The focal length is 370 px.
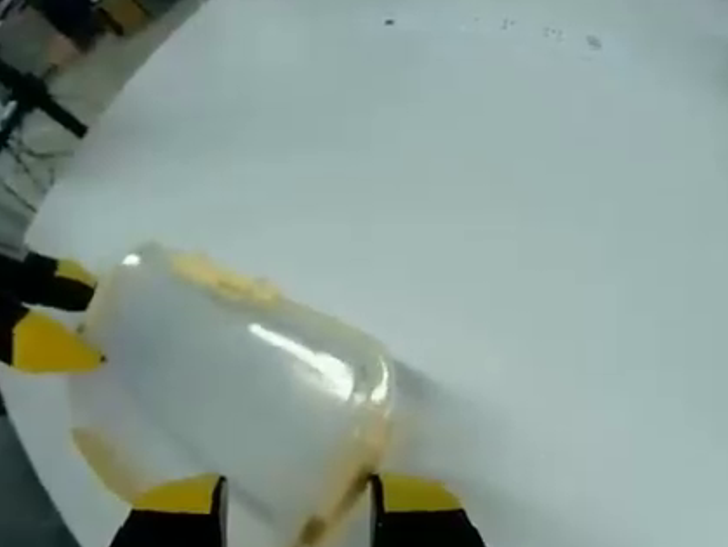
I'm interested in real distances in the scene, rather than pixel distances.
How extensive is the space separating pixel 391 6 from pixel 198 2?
3.934 metres

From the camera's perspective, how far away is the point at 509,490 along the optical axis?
0.149 meters

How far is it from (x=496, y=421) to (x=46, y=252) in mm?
546

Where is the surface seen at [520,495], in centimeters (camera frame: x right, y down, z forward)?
(8.3, 10.6, 14.7)

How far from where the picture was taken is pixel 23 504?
19.4cm

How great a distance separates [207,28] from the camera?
49.3 cm

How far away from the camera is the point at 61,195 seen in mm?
414

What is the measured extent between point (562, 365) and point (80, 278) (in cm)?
28.1

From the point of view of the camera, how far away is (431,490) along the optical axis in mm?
91

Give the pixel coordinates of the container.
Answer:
(237, 388)

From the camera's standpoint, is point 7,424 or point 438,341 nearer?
point 438,341

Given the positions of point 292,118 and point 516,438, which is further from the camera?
point 292,118

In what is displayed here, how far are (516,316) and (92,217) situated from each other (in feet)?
1.444

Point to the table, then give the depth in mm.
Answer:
(567, 188), 206 mm

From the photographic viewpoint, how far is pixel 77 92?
9.251 ft

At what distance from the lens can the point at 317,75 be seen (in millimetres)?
320

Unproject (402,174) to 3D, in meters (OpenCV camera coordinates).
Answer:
(0.027, -0.067, 0.242)

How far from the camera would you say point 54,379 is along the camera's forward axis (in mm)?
262

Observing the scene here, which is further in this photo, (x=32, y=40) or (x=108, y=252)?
(x=32, y=40)
